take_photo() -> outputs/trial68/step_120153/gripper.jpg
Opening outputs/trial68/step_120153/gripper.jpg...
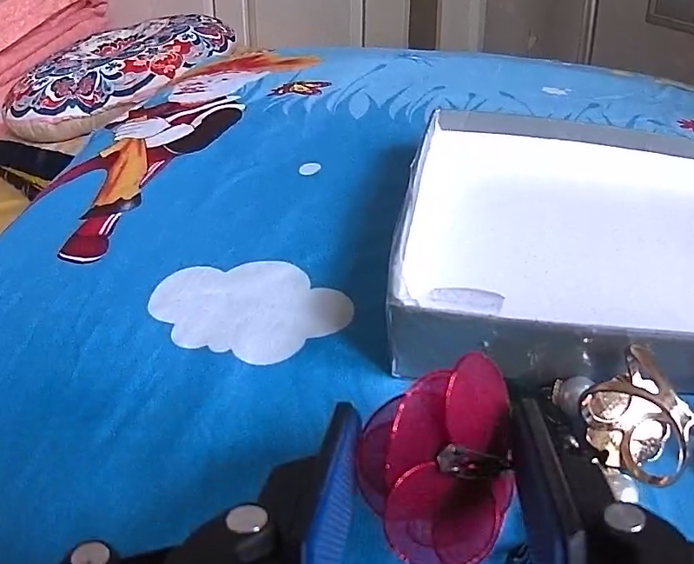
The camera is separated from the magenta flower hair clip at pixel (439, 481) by 0.10 m.
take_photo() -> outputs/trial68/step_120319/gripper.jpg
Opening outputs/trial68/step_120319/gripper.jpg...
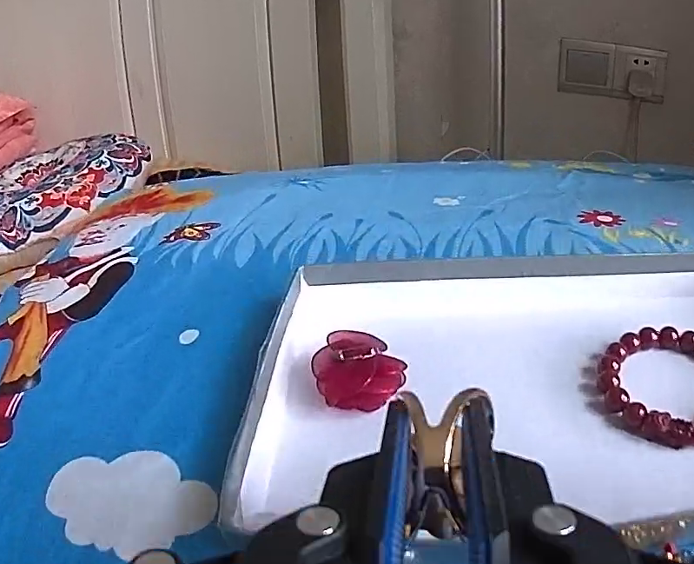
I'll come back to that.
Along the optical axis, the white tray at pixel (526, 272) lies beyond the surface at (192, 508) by 0.08 m.
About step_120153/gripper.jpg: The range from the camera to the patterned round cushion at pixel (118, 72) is 0.61 m.
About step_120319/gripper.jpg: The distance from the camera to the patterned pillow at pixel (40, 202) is 0.62 m.
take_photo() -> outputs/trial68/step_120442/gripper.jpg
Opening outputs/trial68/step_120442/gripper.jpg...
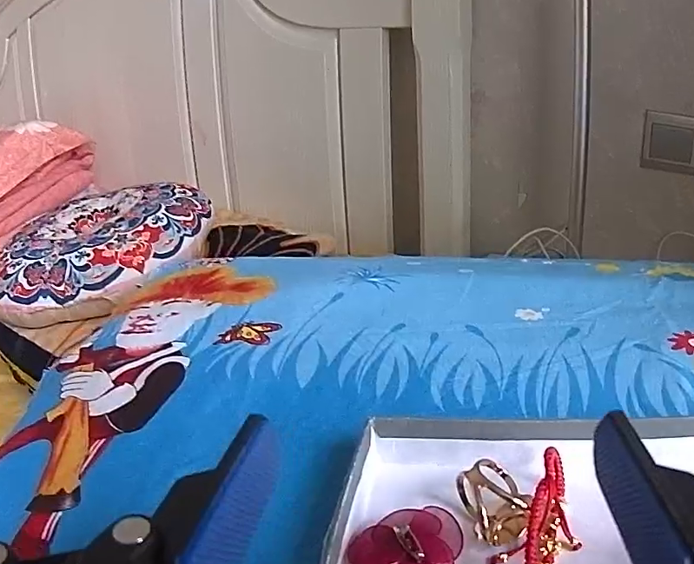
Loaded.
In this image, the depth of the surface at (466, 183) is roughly 0.79 m.
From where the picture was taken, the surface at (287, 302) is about 0.43 m away.
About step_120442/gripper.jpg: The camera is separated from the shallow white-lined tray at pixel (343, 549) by 0.20 m.
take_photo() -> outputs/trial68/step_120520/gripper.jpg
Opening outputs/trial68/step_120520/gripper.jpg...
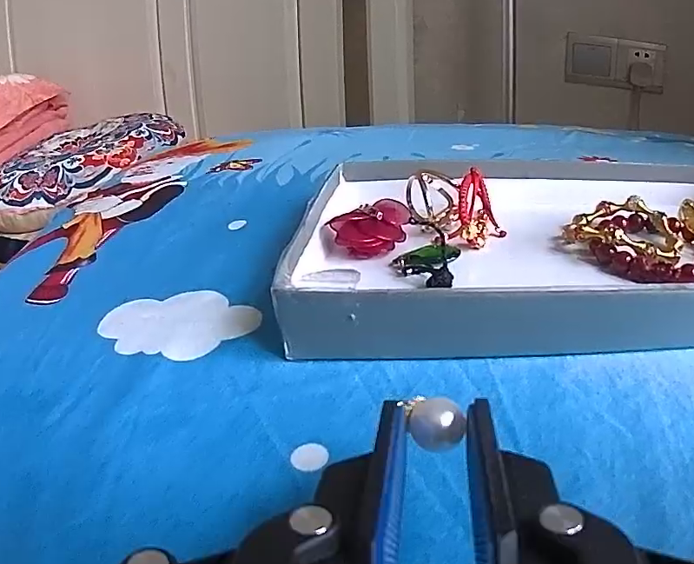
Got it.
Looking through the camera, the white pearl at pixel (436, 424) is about 0.12 m away.
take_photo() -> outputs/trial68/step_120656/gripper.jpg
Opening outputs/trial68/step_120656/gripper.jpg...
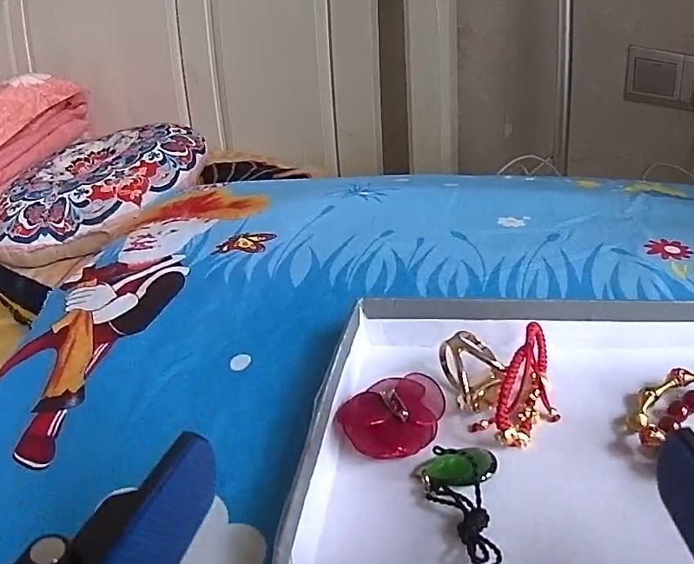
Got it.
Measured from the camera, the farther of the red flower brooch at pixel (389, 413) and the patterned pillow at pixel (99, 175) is the patterned pillow.
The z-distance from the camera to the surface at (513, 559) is 0.18 m.
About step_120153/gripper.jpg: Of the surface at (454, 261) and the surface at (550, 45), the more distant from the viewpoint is the surface at (550, 45).
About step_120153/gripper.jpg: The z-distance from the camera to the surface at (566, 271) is 0.22 m.
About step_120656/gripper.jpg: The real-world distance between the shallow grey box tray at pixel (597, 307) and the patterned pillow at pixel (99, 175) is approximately 0.64 m.
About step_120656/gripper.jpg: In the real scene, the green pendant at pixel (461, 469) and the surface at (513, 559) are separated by 0.05 m, point to point.
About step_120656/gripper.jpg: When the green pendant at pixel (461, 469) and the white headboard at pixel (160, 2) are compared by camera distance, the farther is the white headboard.
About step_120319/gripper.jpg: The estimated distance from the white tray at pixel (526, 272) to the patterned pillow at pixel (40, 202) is 0.61 m.
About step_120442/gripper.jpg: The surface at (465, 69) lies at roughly 0.72 m from the camera.
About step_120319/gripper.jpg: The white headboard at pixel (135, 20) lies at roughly 0.87 m from the camera.
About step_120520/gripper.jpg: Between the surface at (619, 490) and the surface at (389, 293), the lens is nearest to the surface at (619, 490).
